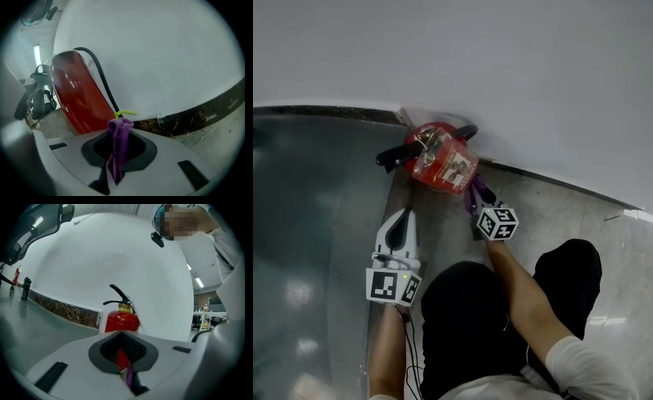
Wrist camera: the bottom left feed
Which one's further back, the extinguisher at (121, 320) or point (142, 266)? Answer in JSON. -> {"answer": "point (142, 266)"}
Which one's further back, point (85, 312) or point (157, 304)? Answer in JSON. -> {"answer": "point (157, 304)"}
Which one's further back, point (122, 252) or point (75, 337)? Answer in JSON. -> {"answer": "point (122, 252)"}
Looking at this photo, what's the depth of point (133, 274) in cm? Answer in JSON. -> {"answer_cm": 33.0}
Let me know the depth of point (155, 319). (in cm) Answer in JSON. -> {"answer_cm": 33.5}
